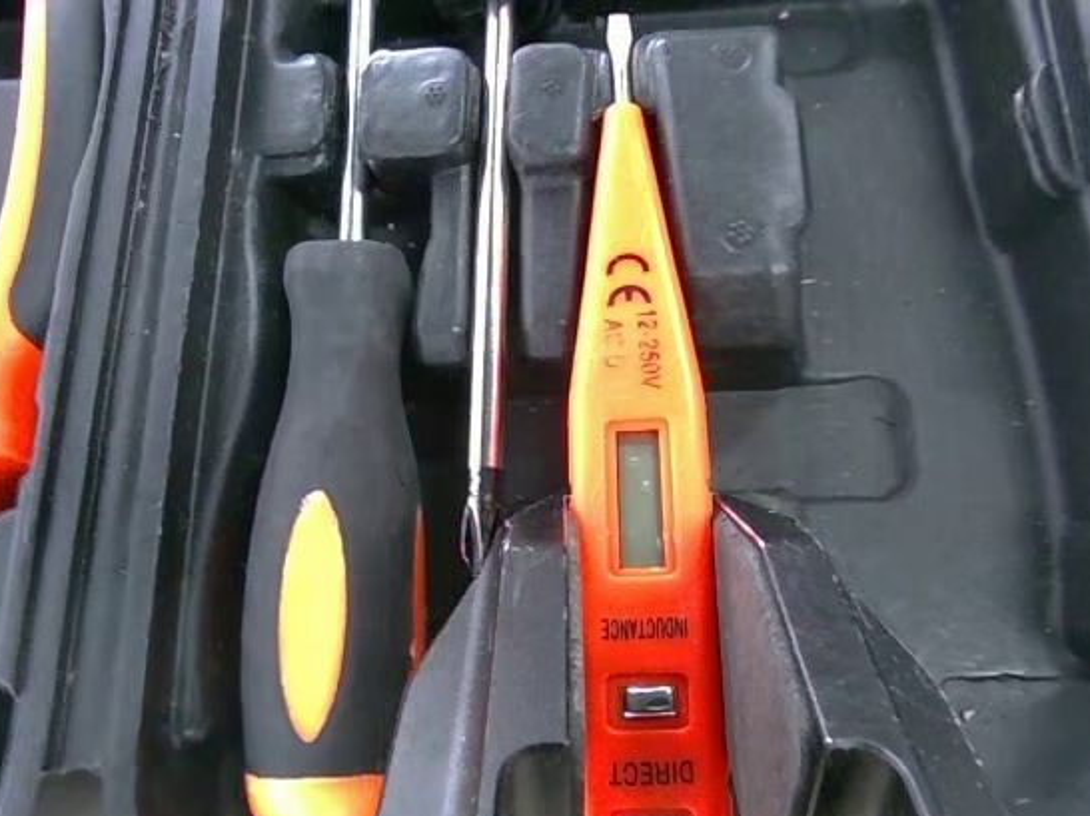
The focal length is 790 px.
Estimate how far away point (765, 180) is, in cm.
11.1
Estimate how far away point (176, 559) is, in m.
0.106
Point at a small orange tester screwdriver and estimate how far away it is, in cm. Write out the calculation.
Position in the image: (635, 501)
Endpoints: (572, 467), (710, 463)
Apparent size = sqrt((710 - 572)^2 + (467 - 463)^2) = 138 px
True size ≈ 1.6 cm
Distance = focal length * true size / apparent size = 790 * 1.6 / 138 = 9.2 cm
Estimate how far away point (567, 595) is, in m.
0.075
